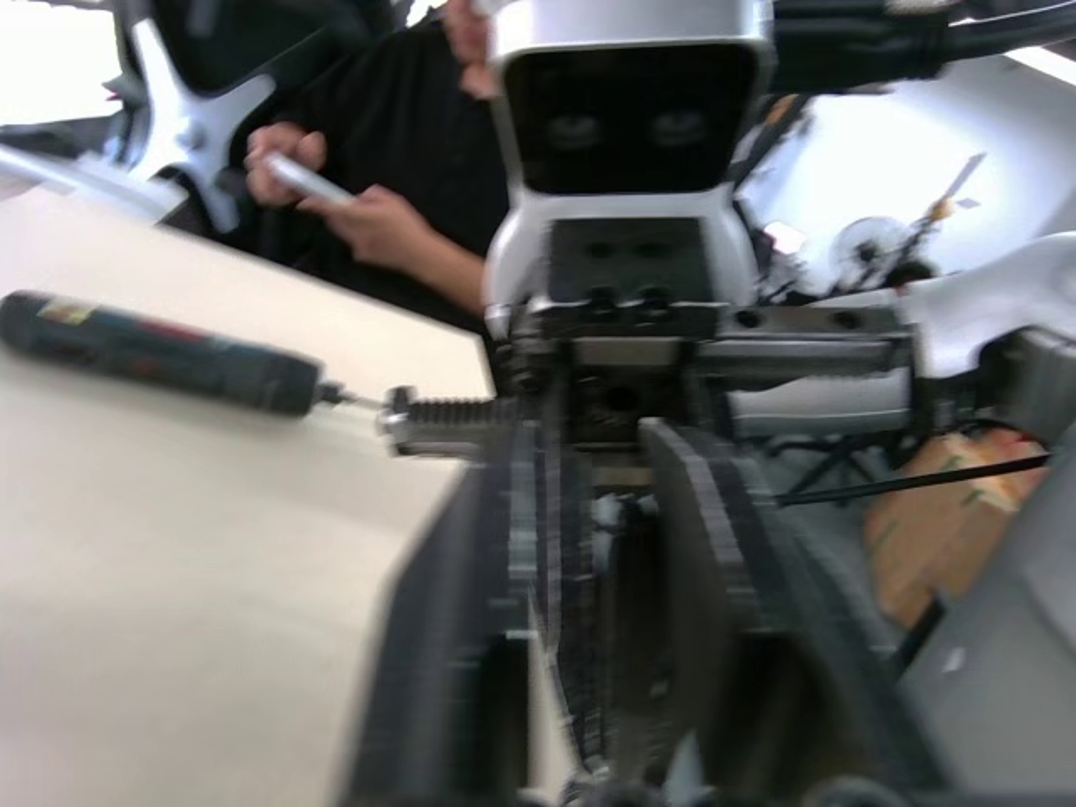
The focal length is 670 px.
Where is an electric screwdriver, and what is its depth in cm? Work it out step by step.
Location: (160, 350)
Edges: (163, 387), (178, 325)
Span in the image = √((178 − 163)² + (387 − 325)²) = 64 px
True span ≈ 3.7 cm
Depth = focal length × true span ÷ span in the image = 670 × 3.7 ÷ 64 = 38.7 cm
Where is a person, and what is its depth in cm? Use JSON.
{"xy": [363, 202], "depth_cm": 85.8}
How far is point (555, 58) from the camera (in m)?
0.103
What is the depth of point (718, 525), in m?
0.071
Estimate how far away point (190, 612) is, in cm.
27.3
